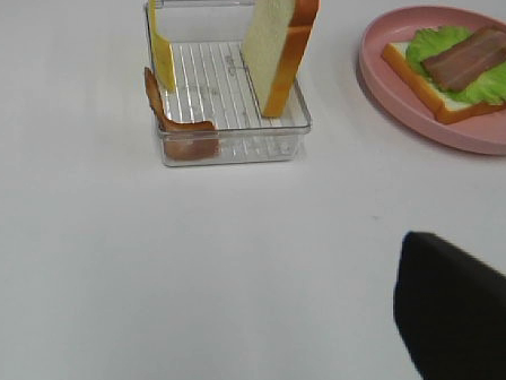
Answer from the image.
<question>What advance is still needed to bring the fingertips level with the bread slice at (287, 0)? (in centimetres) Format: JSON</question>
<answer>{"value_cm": 38.3}</answer>
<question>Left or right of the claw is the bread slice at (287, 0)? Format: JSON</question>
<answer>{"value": "right"}</answer>
